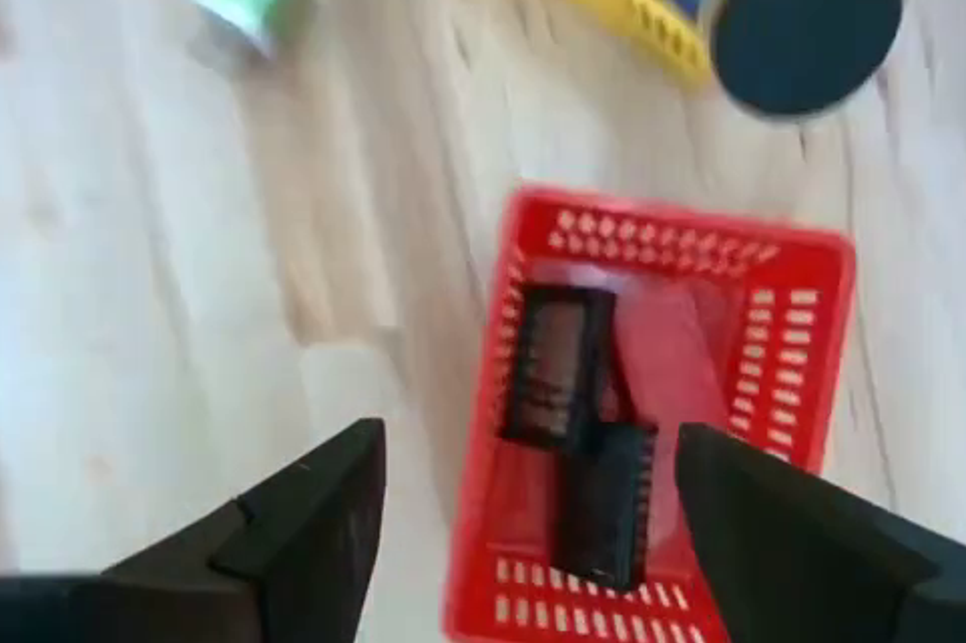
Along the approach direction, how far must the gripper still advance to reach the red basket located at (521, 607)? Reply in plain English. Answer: The remaining forward travel before the fingers are even with the red basket located at (521, 607) is 90 millimetres.
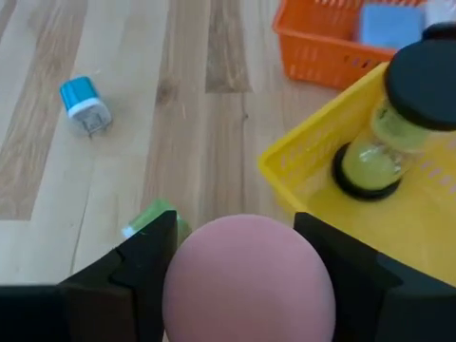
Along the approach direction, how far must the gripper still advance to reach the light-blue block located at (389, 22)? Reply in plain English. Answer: The remaining forward travel before the fingers are even with the light-blue block located at (389, 22) is 171 millimetres.
